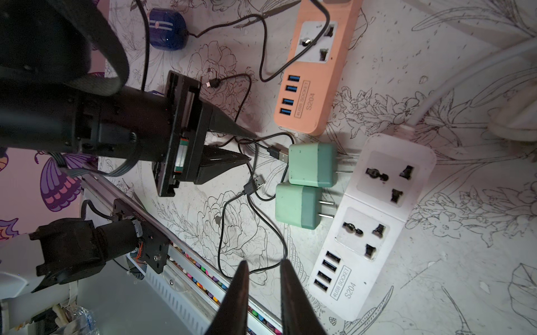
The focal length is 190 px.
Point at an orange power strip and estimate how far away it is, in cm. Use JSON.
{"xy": [313, 86], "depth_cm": 18.0}
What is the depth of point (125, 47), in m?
0.41
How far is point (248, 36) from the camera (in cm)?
25.0
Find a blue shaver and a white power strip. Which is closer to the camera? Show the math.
Blue shaver: pixel (167, 28), depth ≈ 28.8 cm
White power strip: pixel (372, 215), depth ≈ 16.0 cm
Compare the depths: 16.0 < 28.8
Closer: white power strip
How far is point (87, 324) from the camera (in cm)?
55.8
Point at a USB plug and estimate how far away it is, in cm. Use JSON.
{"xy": [278, 154], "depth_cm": 22.6}
